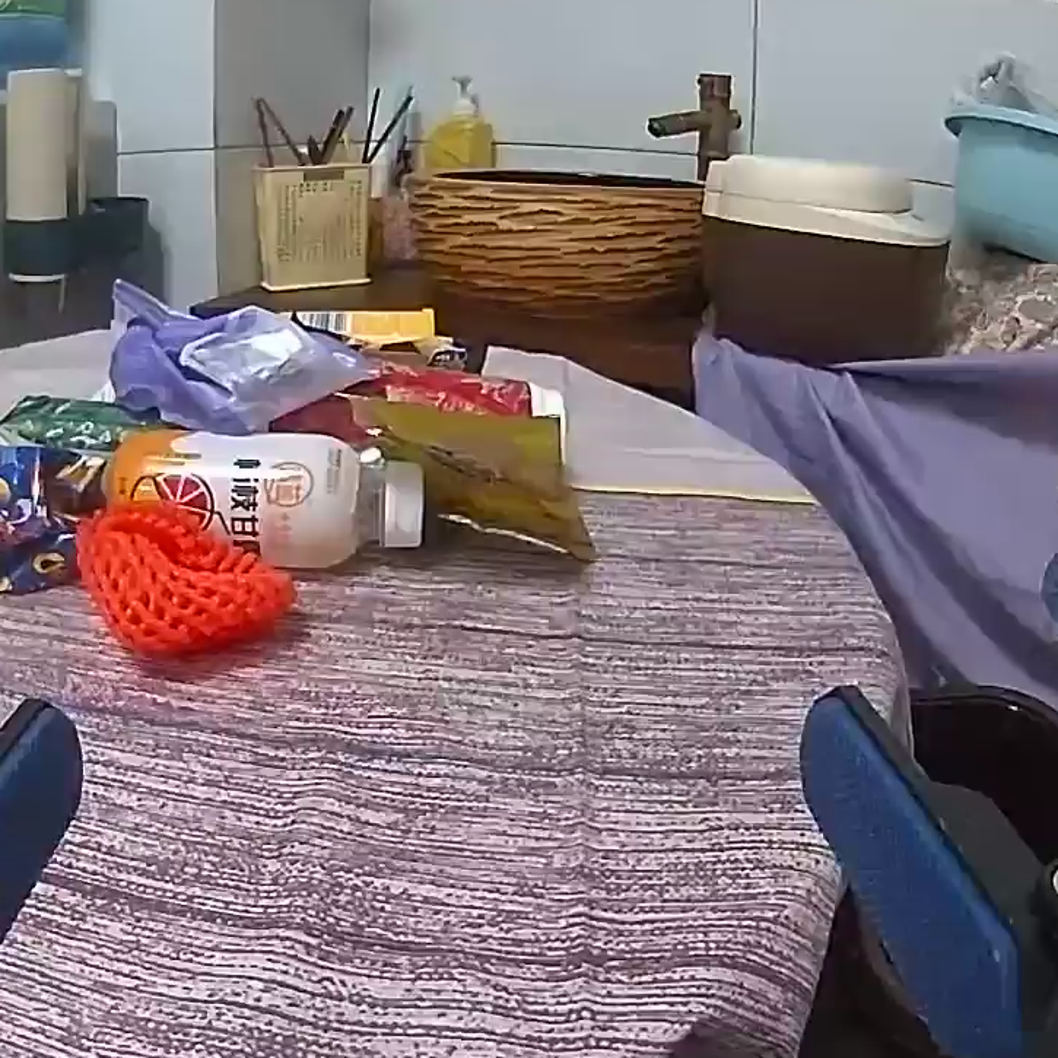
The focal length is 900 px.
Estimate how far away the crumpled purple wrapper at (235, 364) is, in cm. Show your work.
Real span ≈ 6.1 cm
Opposite edges: (223, 434), (247, 306)
Span in pixels = √((247 - 223)² + (434 - 306)²) = 130 px
Depth = focal length · real span / span in pixels = 900 · 6.1 / 130 = 42.2 cm
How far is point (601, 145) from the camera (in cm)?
123.5
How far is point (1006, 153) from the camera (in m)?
0.758
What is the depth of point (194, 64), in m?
0.991
